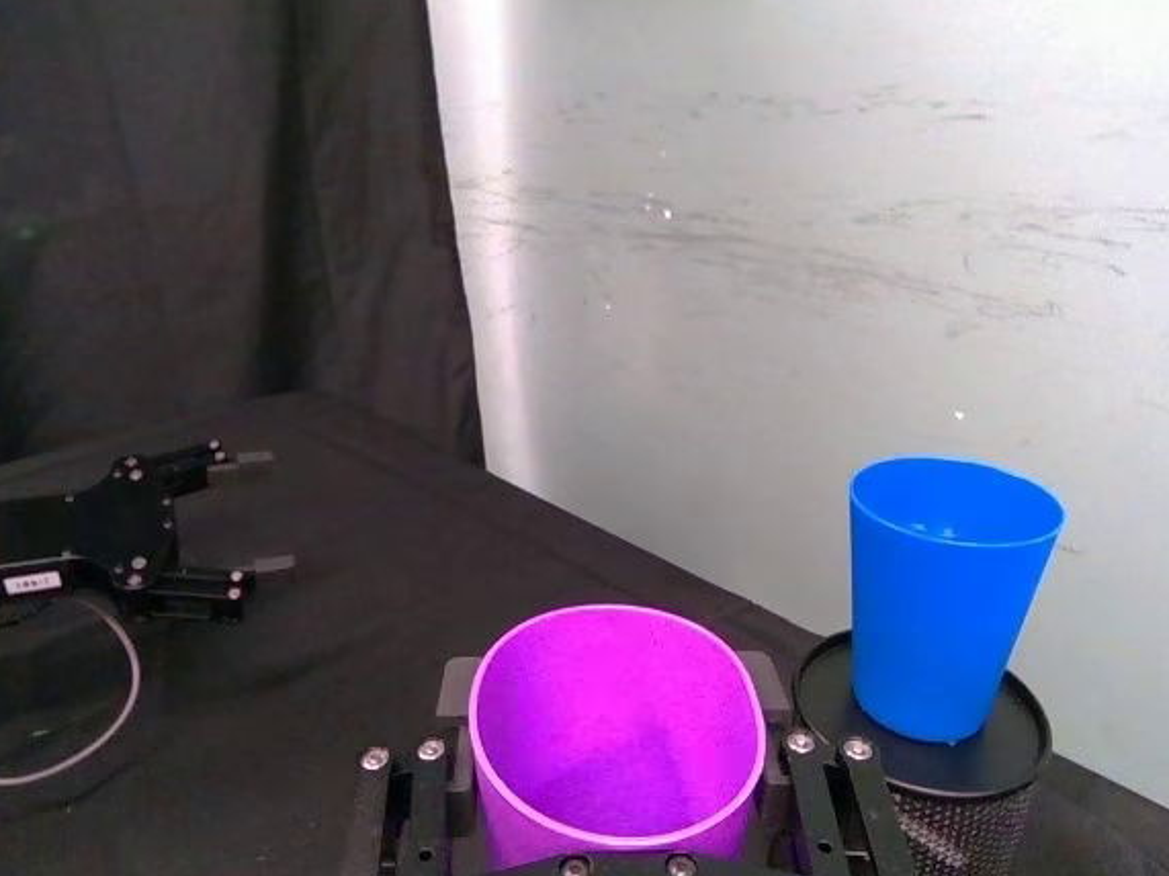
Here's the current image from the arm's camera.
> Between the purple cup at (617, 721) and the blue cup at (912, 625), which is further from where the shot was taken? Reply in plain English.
Looks like the blue cup.
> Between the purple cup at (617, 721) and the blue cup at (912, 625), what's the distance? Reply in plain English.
Around 5.1 inches, point to point.
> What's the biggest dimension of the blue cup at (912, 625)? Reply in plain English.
Best guess, 3.8 inches.
